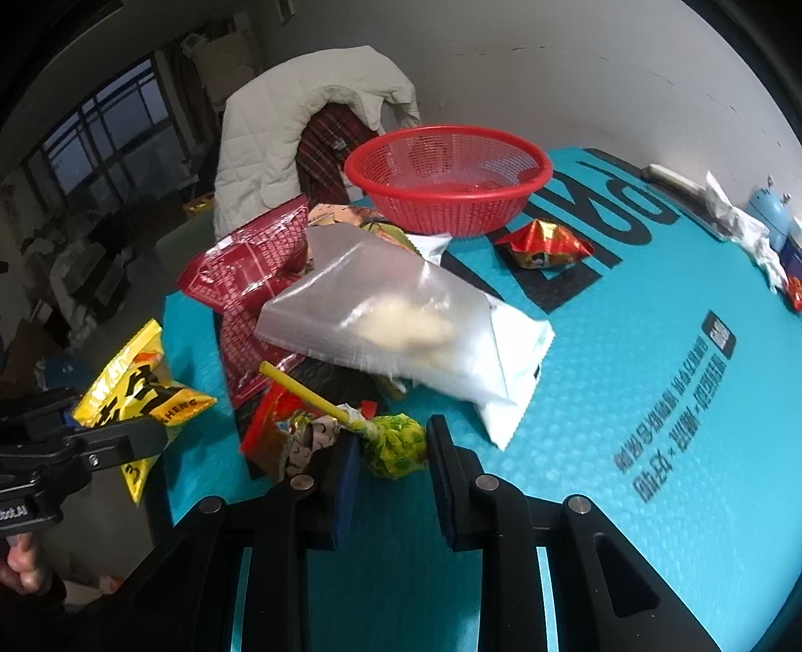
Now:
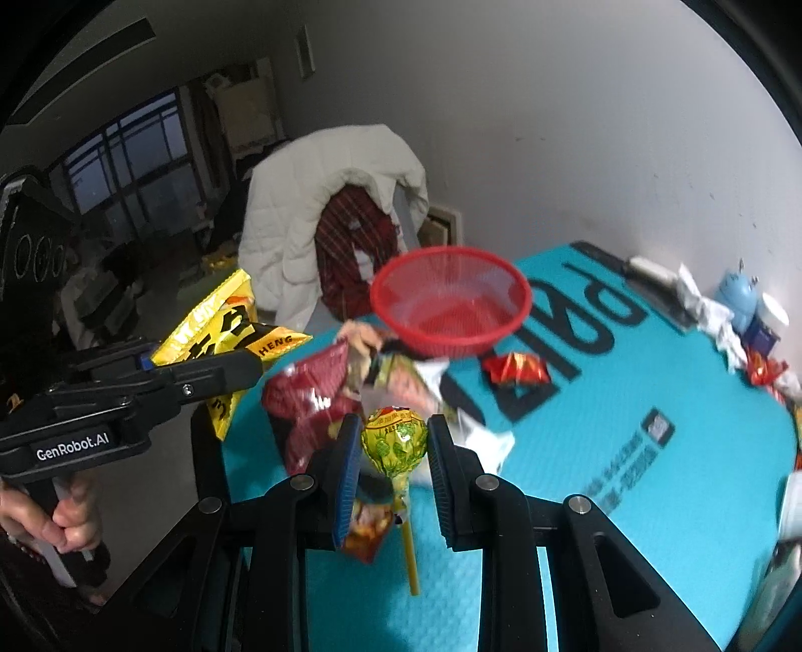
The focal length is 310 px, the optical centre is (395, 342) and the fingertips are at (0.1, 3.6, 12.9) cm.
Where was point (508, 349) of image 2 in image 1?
[528, 222]
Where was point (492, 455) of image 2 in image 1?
[527, 352]
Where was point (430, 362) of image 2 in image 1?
[426, 237]
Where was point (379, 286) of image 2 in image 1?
[358, 162]
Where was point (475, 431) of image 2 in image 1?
[499, 309]
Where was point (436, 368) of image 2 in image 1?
[435, 243]
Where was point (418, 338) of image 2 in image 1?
[408, 199]
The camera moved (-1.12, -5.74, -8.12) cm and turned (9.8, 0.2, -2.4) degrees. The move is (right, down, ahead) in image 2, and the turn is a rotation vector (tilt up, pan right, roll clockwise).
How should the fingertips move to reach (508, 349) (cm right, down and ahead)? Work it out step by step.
Same point in image 1: (528, 222)
Lens distortion: too large to triangulate
Depth ≈ 33.2 cm
Right of the camera ≈ 12.7 cm
Down from the camera ≈ 0.7 cm
Offset = (right, down, depth) − fingertips = (12.7, 0.7, 33.2) − (0.1, 3.6, 12.9) = (12.6, -2.9, 20.3) cm
Would closing now pinch that exact spot? no
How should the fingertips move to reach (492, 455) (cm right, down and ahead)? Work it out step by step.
Same point in image 1: (527, 352)
Lens distortion: too large to triangulate
Depth ≈ 22.2 cm
Right of the camera ≈ 7.6 cm
Down from the camera ≈ 8.8 cm
Offset = (right, down, depth) − fingertips = (7.6, 8.8, 22.2) − (0.1, 3.6, 12.9) = (7.5, 5.2, 9.3) cm
Would closing now pinch that exact spot? no
